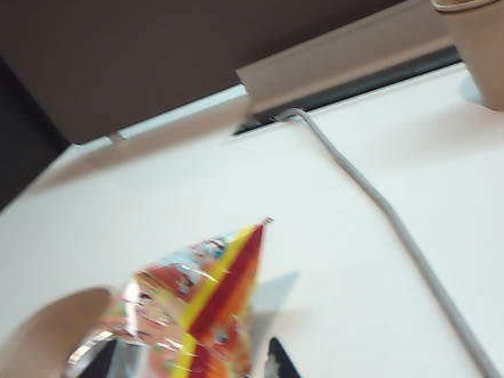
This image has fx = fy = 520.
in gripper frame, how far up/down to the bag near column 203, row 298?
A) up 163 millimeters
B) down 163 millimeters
B) down 163 millimeters
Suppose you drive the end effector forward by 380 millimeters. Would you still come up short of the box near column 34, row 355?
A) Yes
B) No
B) No
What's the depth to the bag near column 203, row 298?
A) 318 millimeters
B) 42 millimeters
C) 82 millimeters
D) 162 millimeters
A) 318 millimeters
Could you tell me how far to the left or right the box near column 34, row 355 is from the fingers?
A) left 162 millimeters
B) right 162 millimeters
A) left 162 millimeters
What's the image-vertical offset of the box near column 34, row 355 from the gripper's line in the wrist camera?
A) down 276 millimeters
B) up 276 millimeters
A) down 276 millimeters
